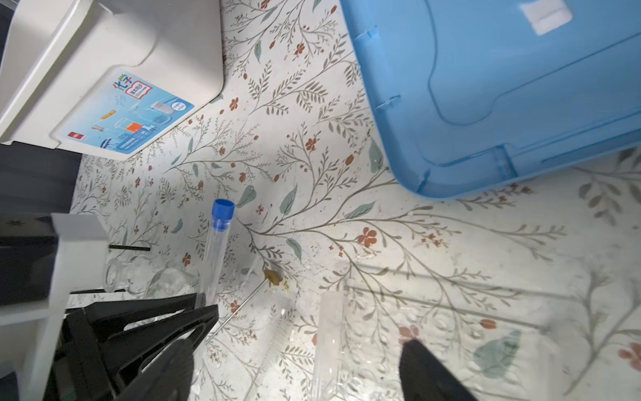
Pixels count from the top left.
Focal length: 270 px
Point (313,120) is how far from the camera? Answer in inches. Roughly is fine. It's about 11 inches away.
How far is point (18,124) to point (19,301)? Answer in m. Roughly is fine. About 0.36 meters apart.
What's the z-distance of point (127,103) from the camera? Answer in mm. 330 millimeters or so.
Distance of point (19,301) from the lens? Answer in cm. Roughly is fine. Close to 11 centimeters.
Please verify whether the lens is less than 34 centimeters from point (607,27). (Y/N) Y
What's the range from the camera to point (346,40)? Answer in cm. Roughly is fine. Depth: 28 centimeters.
